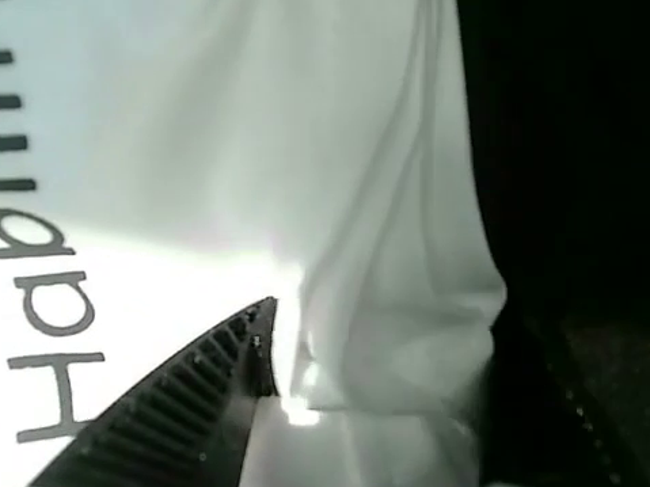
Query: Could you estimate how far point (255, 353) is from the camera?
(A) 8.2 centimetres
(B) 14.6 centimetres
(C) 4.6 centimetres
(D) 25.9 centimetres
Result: (B)
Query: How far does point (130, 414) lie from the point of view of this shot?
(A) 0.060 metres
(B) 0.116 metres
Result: (B)
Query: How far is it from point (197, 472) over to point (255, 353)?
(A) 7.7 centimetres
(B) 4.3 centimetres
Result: (B)
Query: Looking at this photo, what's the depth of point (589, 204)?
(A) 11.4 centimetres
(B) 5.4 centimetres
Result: (A)
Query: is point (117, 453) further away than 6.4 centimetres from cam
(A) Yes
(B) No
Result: (A)
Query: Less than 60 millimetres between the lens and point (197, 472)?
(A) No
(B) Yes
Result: (A)
